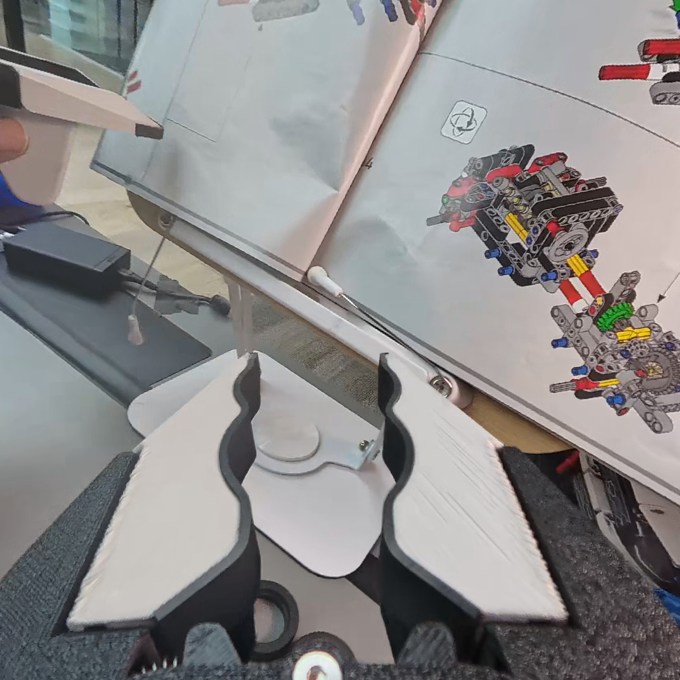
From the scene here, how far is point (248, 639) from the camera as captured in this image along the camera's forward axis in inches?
8.60

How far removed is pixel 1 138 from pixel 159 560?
23.1 centimetres

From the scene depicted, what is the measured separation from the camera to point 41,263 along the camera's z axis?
44.7cm

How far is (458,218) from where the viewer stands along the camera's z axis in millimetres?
214

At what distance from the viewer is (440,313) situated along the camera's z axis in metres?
0.214

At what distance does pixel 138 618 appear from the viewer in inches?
2.18

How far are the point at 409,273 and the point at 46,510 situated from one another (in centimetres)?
26.4

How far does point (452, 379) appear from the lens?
21.1cm

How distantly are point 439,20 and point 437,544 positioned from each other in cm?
24.4

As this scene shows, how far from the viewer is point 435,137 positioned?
222 mm

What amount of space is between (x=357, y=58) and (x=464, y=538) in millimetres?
230

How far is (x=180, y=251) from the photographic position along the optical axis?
2085 mm

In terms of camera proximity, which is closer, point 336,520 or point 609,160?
point 609,160

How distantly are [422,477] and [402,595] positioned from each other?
0.076 feet

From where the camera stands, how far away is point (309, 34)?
0.238m

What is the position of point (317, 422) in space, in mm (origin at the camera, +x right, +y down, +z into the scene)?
(-22, 81, 393)

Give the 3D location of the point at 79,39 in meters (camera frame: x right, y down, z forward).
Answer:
(-2.784, -3.108, 4.990)

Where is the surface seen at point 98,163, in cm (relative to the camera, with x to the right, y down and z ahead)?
(-15.1, -10.5, 28.1)

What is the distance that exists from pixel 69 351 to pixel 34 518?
173mm
